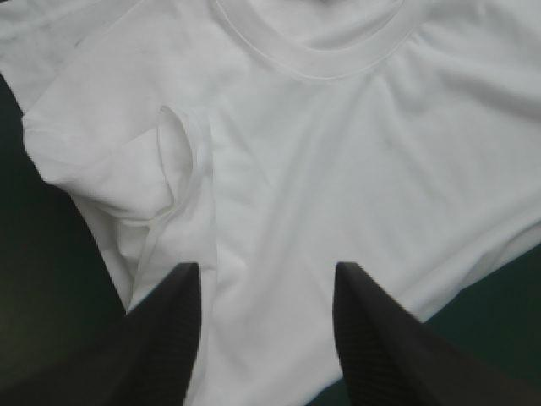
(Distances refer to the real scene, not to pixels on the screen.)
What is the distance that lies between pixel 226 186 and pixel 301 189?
5.5 cm

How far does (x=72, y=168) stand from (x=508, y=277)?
0.330 metres

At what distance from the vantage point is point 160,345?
0.262 feet

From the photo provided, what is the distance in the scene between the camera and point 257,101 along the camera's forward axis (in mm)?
300

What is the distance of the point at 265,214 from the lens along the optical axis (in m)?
0.298

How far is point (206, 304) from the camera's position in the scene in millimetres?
264

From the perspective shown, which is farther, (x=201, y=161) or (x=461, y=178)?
(x=461, y=178)

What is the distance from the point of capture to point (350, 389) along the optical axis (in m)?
0.103

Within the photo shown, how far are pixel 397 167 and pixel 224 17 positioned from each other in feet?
0.555

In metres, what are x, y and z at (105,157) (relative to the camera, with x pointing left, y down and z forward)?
(0.095, -0.014, 0.248)

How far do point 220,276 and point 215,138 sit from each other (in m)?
0.096

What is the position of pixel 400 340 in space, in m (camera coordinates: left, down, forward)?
(-0.025, 0.029, 0.078)

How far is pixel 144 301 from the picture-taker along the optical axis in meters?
0.092

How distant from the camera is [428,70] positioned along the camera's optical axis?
12.84 inches

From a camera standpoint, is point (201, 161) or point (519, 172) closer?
point (201, 161)

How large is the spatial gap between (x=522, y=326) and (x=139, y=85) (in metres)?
0.347

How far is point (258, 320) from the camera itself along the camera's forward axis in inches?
11.54

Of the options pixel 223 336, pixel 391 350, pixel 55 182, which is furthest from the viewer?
pixel 223 336

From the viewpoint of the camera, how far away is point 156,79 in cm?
28.8

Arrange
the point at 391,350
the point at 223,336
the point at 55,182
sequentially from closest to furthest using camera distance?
the point at 391,350 < the point at 55,182 < the point at 223,336

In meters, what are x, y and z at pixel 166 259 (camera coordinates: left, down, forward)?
(0.061, 0.047, 0.255)

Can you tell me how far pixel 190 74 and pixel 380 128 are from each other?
0.146m
